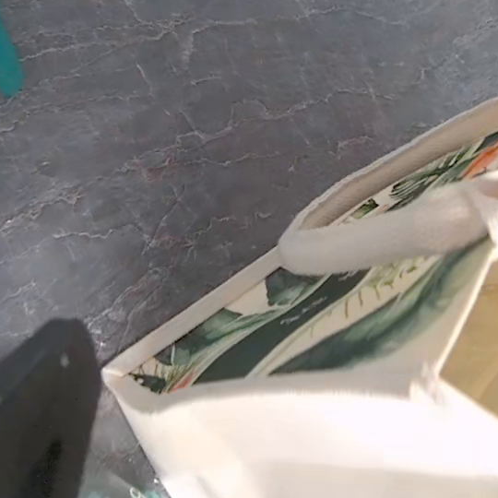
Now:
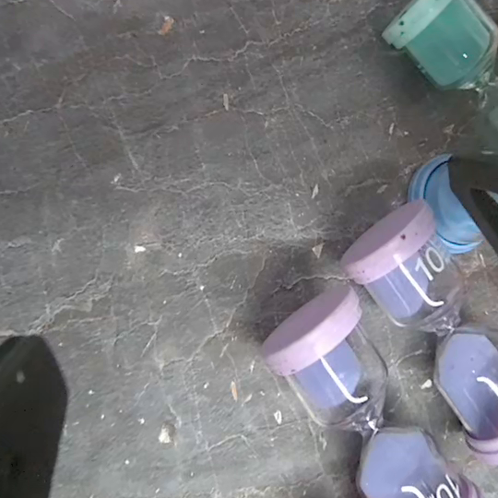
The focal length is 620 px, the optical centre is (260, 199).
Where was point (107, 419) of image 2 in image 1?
out of view
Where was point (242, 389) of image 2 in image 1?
out of view
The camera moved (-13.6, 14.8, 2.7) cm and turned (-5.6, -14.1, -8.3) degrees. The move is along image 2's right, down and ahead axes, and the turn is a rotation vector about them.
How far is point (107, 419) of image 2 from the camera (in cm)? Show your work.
Match in image 1: out of view, so can't triangulate
Estimated depth ≈ 24.4 cm
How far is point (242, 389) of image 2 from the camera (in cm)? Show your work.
Match in image 1: out of view, so can't triangulate
Estimated depth ≈ 26.9 cm
